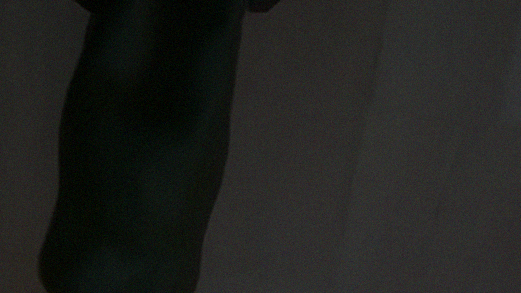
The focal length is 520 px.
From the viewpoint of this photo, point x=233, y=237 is 15cm away.
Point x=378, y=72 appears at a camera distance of 13cm.
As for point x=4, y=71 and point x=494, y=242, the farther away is point x=494, y=242.
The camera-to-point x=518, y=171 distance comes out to 14cm.
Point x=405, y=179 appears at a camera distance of 14cm.
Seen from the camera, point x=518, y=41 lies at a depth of 13cm.
